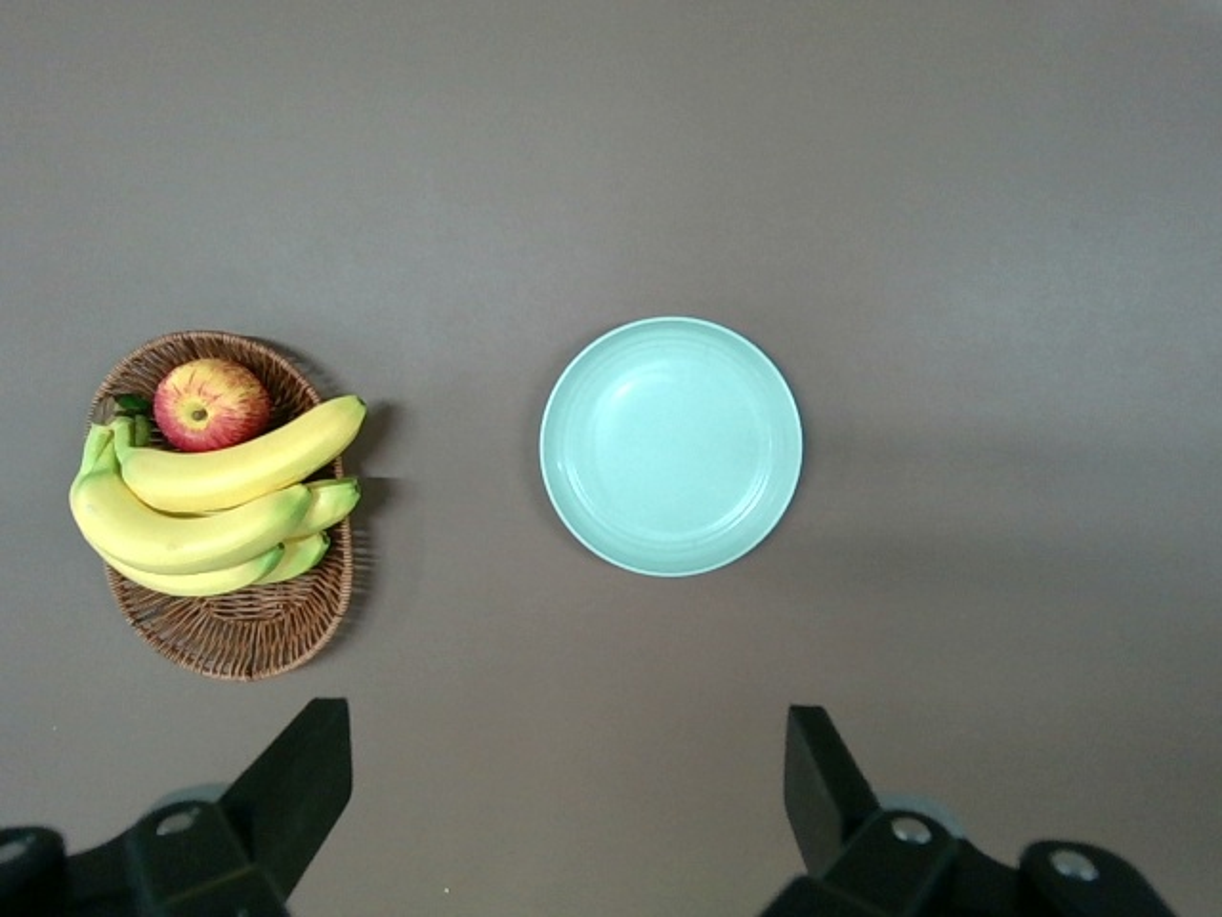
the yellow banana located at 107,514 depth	0.515 m
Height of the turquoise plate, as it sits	0.018 m
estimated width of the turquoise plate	0.198 m
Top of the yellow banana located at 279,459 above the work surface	0.091 m
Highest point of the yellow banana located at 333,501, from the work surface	0.063 m
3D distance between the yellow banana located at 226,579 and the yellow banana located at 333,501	0.093 m
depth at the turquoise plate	0.581 m
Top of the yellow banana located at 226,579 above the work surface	0.092 m
